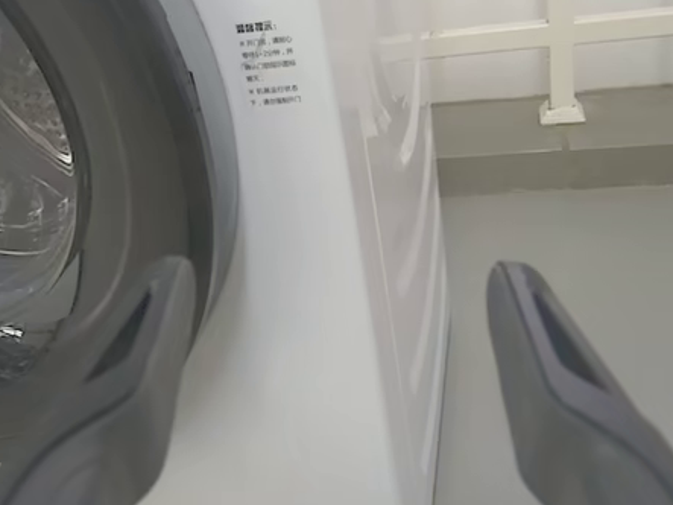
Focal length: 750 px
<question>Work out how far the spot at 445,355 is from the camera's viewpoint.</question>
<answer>857 millimetres</answer>
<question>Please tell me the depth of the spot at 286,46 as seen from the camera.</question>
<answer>389 millimetres</answer>
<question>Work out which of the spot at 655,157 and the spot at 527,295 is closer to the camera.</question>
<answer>the spot at 527,295</answer>
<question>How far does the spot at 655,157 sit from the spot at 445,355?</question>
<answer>564 millimetres</answer>
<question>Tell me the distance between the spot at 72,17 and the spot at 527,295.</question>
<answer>323 millimetres</answer>
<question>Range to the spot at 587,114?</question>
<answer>1304 millimetres</answer>
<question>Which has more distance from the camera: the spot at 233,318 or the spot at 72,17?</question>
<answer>the spot at 233,318</answer>
